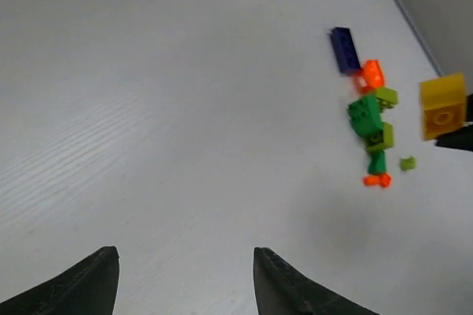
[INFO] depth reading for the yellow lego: 31 centimetres
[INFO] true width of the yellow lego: 4 centimetres
